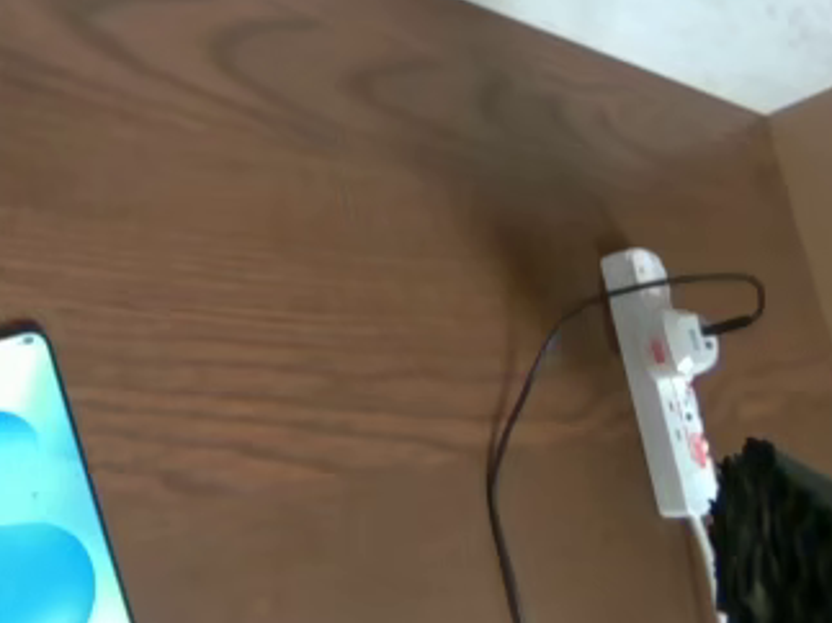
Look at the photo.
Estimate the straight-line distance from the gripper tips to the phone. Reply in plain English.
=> 29.2 cm, roughly.
